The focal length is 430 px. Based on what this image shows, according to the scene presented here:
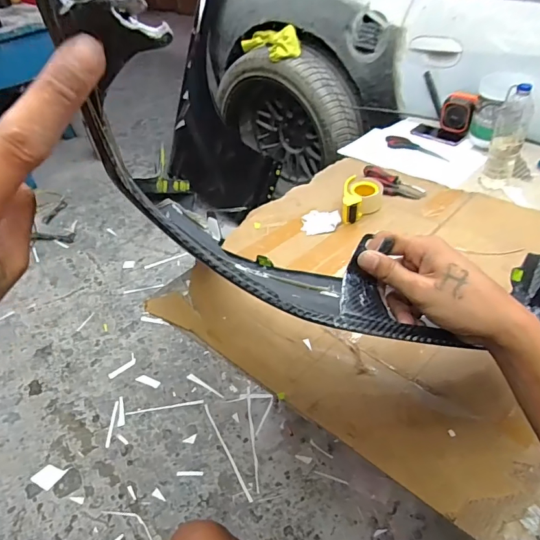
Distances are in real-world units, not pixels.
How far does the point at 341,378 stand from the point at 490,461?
26.8 centimetres

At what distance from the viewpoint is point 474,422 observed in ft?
2.131

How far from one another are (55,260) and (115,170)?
1.965m

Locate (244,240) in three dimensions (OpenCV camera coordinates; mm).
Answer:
(-60, -64, 1069)

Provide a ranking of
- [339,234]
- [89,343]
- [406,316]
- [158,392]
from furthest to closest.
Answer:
1. [89,343]
2. [158,392]
3. [339,234]
4. [406,316]

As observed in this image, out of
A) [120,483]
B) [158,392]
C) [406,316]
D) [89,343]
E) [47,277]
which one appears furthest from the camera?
[47,277]

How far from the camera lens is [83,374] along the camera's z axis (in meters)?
1.486

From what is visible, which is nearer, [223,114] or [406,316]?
[406,316]

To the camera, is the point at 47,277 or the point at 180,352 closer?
the point at 180,352

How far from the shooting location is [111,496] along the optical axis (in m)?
1.146

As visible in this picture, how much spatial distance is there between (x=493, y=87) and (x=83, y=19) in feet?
4.426

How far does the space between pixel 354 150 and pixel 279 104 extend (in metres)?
0.639

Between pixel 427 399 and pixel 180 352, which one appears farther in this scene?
pixel 180 352

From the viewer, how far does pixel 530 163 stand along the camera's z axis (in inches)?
49.57

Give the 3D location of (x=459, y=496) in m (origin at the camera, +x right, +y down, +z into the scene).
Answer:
(0.273, 0.327, 0.569)

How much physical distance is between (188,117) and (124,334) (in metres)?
1.114

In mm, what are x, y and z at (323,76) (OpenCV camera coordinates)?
(203, -700, 1691)

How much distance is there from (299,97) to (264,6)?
0.375 metres

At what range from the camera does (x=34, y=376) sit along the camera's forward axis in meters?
1.504

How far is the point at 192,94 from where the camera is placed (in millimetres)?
2154

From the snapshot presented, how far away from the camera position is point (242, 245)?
3.461 ft

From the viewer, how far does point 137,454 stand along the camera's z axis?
4.063 ft

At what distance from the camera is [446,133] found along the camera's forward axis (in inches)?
58.32
